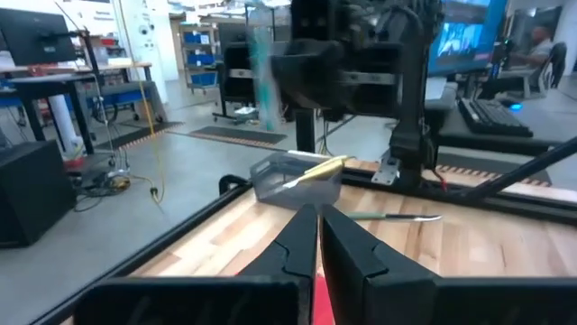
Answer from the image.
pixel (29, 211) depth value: 1.99m
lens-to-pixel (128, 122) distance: 4.94m
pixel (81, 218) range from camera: 2.33m
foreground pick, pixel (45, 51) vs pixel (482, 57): pixel (482, 57)
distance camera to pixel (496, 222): 0.58m
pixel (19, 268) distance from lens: 1.78m
